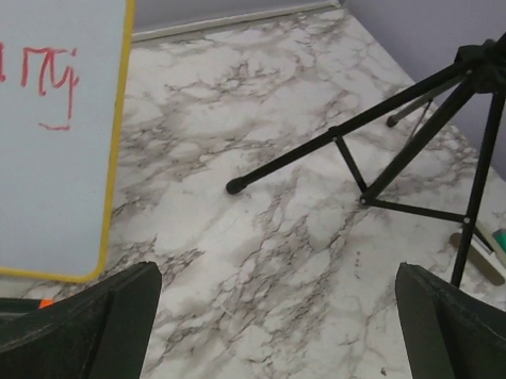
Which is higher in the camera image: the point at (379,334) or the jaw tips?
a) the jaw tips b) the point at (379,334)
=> a
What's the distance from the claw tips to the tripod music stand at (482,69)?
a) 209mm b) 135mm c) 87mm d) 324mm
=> d
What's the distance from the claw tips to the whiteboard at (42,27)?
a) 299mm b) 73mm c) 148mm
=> a
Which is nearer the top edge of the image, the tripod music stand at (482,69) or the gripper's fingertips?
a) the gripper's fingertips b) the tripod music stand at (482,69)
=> b
